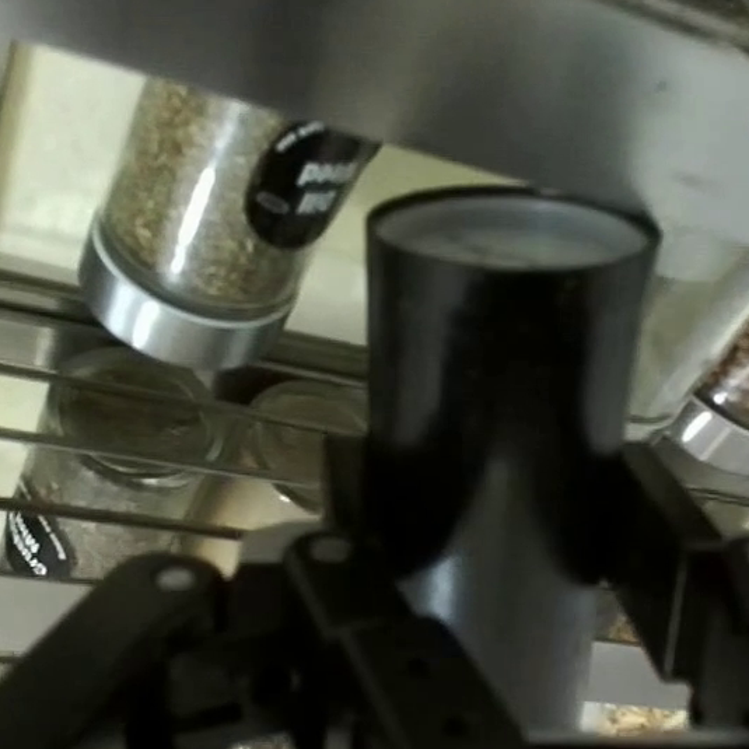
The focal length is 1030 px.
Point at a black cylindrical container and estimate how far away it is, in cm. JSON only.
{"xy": [510, 268], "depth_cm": 13.0}
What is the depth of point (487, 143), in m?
0.131
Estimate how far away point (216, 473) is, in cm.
22.9
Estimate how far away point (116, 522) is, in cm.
20.8
